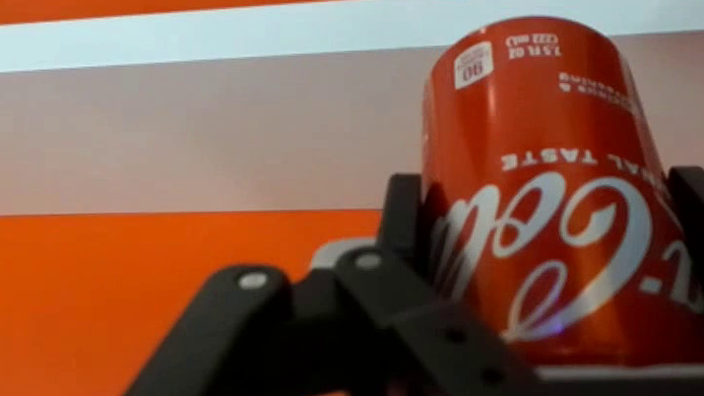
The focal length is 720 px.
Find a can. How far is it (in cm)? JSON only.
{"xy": [545, 111], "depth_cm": 15.0}
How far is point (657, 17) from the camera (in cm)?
27.4
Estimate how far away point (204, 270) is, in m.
0.482
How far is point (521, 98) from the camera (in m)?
0.154
